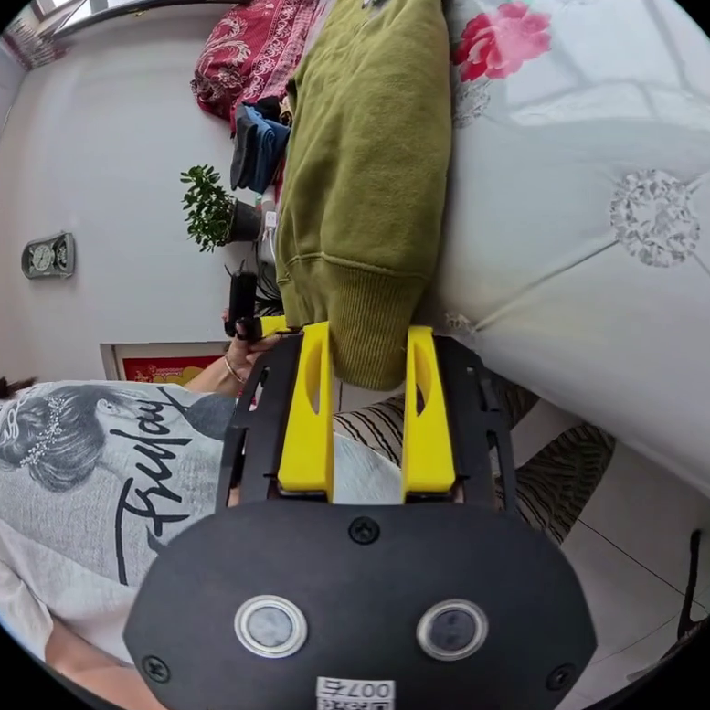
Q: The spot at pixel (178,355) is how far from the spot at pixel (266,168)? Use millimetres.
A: approximately 1345 mm
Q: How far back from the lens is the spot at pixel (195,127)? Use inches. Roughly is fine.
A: approximately 35 in
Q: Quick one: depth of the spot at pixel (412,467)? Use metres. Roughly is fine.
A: approximately 0.06 m
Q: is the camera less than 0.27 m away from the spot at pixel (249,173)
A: no
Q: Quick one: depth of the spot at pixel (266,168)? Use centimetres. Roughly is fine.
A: approximately 62 cm
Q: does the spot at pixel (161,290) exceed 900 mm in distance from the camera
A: yes
